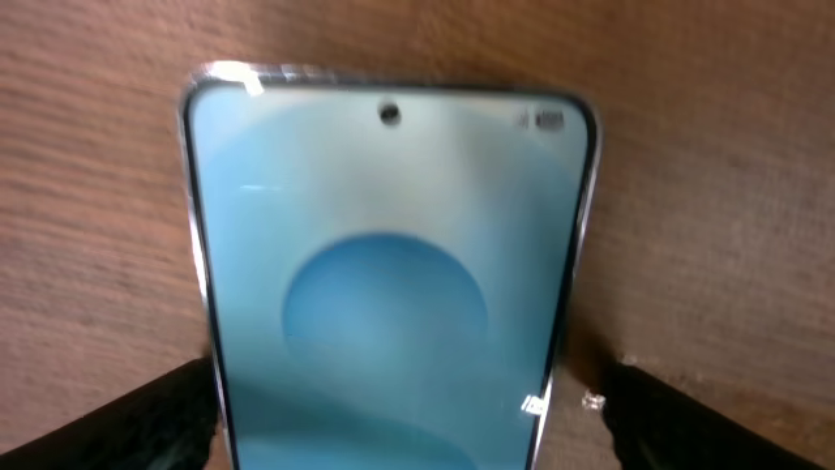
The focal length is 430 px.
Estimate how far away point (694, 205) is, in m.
0.084
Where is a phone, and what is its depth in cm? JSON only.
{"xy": [389, 196], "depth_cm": 7.3}
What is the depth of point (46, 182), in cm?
8.0
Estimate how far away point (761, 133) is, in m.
0.079
